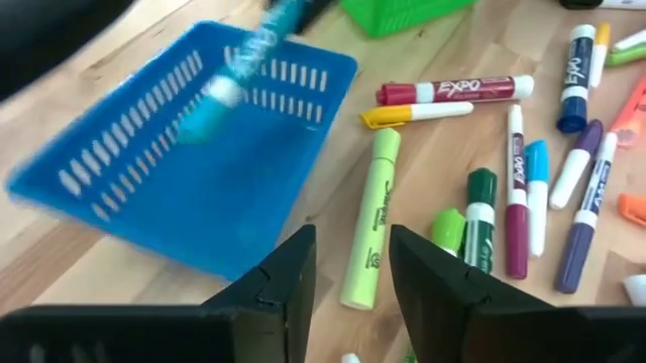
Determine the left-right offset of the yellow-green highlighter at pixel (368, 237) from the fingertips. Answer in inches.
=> right by 0.6 inches
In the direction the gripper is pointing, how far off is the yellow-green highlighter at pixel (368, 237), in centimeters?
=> 6.8 centimeters
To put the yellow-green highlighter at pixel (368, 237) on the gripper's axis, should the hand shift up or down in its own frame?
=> down
